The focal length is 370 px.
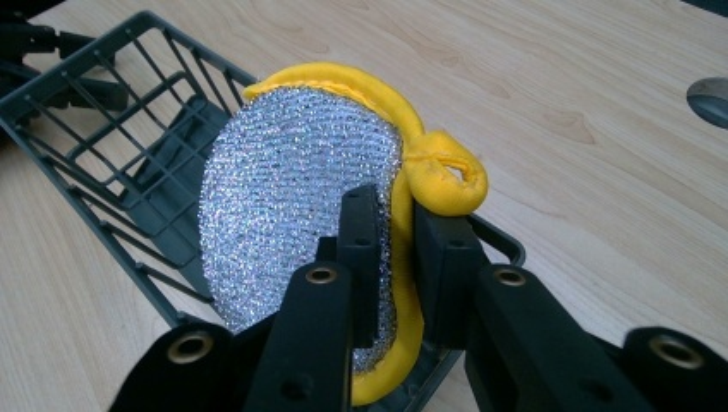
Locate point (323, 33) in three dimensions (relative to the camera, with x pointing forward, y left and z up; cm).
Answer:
(33.6, 3.6, 15.6)

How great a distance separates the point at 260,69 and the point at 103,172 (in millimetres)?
147

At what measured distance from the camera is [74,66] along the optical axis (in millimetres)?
189

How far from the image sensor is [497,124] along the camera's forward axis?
0.874 feet

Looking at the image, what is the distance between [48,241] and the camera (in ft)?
0.854

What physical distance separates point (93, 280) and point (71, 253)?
0.103 feet

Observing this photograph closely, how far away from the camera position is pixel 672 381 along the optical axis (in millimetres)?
50

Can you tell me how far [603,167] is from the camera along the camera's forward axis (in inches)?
9.48

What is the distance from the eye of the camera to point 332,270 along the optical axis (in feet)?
0.237

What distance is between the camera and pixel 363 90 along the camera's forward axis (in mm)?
110

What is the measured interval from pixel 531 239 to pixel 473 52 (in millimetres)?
167

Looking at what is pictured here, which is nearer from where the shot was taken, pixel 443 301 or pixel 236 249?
pixel 443 301

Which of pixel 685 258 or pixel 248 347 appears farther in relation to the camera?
pixel 685 258

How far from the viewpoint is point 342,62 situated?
0.315m

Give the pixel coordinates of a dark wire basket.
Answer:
[103, 129]

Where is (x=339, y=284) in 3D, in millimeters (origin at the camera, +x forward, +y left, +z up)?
(69, 4, -14)

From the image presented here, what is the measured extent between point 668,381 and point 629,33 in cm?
34.1

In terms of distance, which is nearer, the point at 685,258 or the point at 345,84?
the point at 345,84
